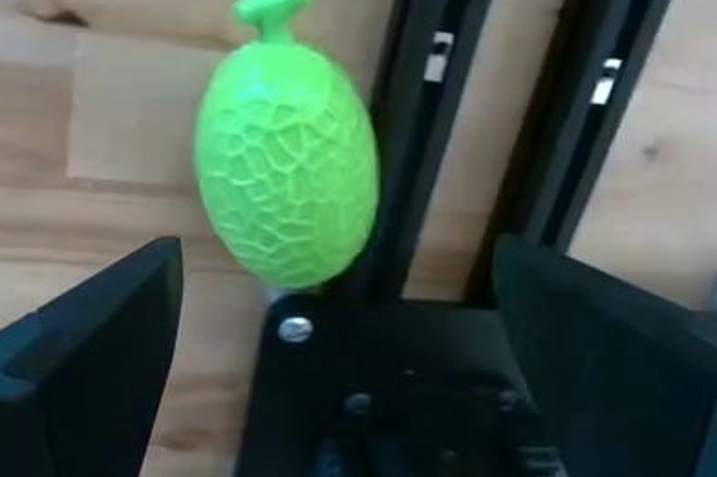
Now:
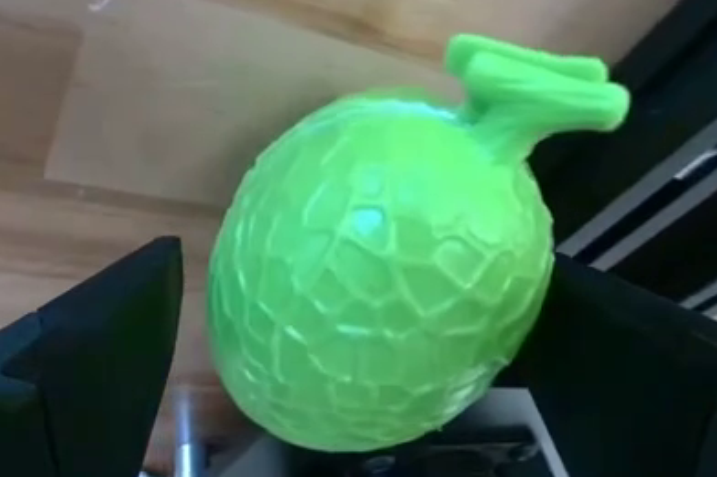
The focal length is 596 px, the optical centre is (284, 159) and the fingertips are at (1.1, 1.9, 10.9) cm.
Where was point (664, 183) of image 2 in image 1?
[422, 86]
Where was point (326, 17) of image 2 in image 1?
[194, 38]
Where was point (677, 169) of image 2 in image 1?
[422, 74]
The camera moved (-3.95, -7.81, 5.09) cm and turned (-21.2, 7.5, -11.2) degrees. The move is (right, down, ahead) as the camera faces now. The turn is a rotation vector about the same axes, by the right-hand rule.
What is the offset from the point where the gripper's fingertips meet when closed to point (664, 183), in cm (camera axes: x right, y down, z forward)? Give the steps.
In image 1: (422, 86)
Lens distortion: small
Without the rotation = (422, 86) rotated by (21.2, -7.5, 11.2) degrees = (388, -129)
Disparity in y = -129 - 183 = -312 px
Pixels from centre = -129 - 159 = -288 px
Depth = (focal length * move down - pixels from centre * move ahead) / disparity = (596 * (-7.81) - (-288) * 5.09) / (-312) = (-4654.76 - (-1465.92)) / (-312) = -3188.84 / (-312) = 10.2 cm
Right of the camera = (x - centre x) * depth / focal length = (664 - 284) * 10.2 / 596 = 6.5 cm
Down from the camera = (y - centre y) * depth / focal length = (183 - 159) * 10.2 / 596 = 0.4 cm
From the fingertips = (right, down, depth) - fingertips = (6.5, 0.4, 10.2) - (1.1, 1.9, 10.9) = (5.4, -1.5, -0.7) cm
Between the fingers? no
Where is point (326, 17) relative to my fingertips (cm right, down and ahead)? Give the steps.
In image 1: (194, 38)
Lens distortion: small
Without the rotation = (194, 38) rotated by (21.2, -7.5, 11.2) degrees = (144, -259)
Disparity in y = -259 - 17 = -276 px
Pixels from centre = -259 - 159 = -418 px
Depth = (focal length * move down - pixels from centre * move ahead) / disparity = (596 * (-7.81) - (-418) * 5.09) / (-276) = (-4654.76 - (-2127.62)) / (-276) = -2527.14 / (-276) = 9.2 cm
Right of the camera = (x - centre x) * depth / focal length = (326 - 284) * 9.2 / 596 = 0.6 cm
Down from the camera = (y - centre y) * depth / focal length = (17 - 159) * 9.2 / 596 = -2.2 cm
From the fingertips = (right, down, depth) - fingertips = (0.6, -2.2, 9.2) - (1.1, 1.9, 10.9) = (-0.5, -4.1, -1.7) cm
Between the fingers? no
